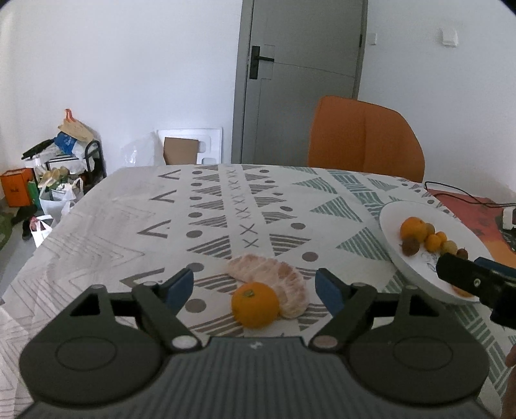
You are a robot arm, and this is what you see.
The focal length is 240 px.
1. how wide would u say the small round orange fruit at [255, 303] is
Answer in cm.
Somewhere near 3.8cm.
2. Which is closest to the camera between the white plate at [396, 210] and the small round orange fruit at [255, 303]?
The nearer one is the small round orange fruit.
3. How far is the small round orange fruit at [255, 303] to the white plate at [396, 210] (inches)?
Approximately 10.3in.
